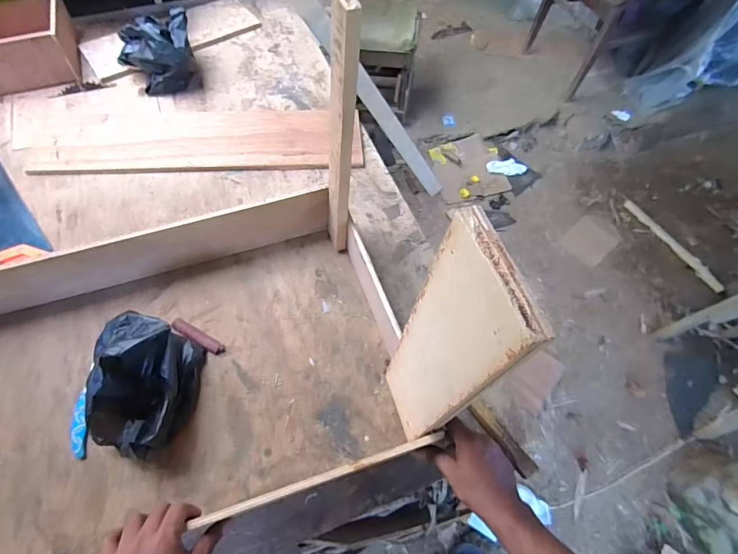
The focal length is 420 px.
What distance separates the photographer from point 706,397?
1480mm

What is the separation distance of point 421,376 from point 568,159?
6.095 feet

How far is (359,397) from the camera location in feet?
2.27

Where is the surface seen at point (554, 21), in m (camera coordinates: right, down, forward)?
(1.026, -1.430, 2.405)

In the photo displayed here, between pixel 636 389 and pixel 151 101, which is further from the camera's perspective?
pixel 636 389

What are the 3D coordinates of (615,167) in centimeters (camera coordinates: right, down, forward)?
(115.5, -51.7, 205.0)

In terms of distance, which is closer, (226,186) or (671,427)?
(226,186)

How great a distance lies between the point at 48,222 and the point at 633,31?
2238mm

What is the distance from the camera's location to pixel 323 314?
0.76 meters

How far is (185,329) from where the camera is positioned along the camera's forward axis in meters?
0.70

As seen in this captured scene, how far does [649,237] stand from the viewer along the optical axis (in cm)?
182.9

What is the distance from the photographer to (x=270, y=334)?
731 mm

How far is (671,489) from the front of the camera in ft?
4.39

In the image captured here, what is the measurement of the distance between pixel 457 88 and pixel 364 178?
135.1 centimetres

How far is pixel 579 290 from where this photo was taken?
1706 mm

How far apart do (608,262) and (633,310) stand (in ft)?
0.70

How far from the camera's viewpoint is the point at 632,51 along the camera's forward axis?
215.4 centimetres

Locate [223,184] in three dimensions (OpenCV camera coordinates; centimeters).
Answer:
(-31.8, -20.1, 88.2)

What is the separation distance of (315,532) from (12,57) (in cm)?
121.6

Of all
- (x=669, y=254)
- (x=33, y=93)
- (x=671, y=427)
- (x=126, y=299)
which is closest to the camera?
(x=126, y=299)

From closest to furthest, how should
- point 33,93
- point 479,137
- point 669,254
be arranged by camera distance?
point 33,93 < point 669,254 < point 479,137

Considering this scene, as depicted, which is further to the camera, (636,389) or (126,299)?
(636,389)

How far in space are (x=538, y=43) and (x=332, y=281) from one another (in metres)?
2.21
